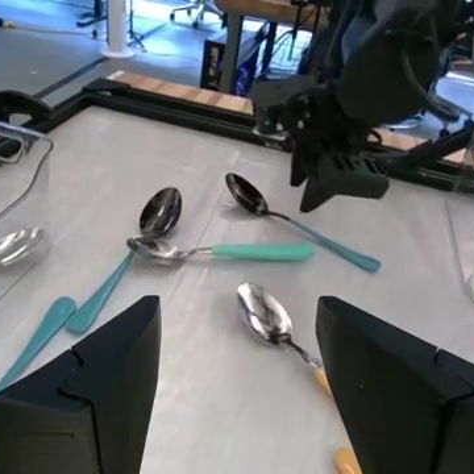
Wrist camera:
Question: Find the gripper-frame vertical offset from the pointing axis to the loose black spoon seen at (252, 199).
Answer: down by 6.9 cm

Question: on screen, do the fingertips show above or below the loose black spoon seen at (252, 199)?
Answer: below

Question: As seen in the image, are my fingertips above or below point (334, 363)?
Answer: above

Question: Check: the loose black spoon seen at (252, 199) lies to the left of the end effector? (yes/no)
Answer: no

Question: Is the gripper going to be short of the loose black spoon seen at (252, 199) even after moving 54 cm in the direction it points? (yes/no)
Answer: no

